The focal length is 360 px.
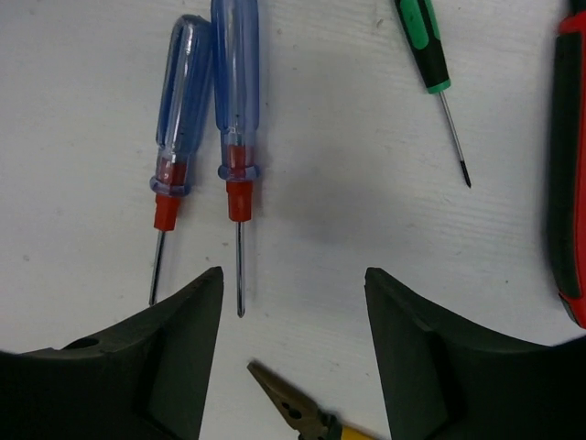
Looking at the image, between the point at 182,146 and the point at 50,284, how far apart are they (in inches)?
5.61

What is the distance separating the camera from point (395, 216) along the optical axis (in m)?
0.184

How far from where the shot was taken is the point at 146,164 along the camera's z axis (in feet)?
0.621

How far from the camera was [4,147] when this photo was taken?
0.642ft

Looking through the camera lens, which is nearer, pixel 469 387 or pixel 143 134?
pixel 469 387

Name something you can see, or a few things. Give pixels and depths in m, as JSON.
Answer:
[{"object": "green-and-black screwdriver", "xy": [426, 46], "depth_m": 0.144}]

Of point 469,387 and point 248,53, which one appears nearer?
point 469,387

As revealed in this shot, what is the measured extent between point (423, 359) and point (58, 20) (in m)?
0.207

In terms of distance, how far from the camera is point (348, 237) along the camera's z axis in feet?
0.629

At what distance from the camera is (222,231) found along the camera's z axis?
19.9 cm

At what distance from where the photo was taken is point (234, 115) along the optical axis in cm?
16.2

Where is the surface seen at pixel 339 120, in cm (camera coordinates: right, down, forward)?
(2.0, -4.8, 16.9)

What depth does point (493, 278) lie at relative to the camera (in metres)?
0.190

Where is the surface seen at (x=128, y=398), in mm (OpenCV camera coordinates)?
(-31, 33, 66)

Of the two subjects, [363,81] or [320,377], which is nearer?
[363,81]

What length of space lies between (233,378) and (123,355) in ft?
0.635

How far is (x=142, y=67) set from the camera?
17.0 centimetres
